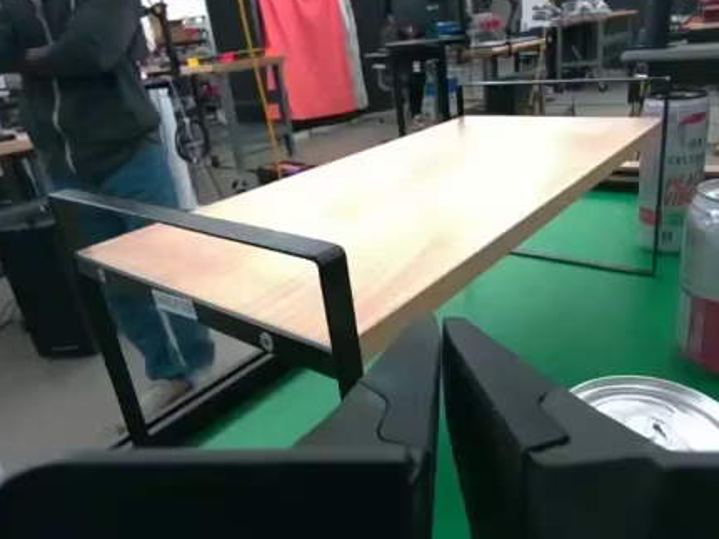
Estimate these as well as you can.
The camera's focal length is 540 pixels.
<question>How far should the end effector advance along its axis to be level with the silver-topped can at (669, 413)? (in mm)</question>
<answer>175 mm</answer>
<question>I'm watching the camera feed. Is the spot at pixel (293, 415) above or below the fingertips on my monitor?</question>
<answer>below</answer>
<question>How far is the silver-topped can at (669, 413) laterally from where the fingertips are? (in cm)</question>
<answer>right: 15.9 cm</answer>
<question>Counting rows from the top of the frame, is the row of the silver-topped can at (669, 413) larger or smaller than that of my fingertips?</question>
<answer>larger</answer>
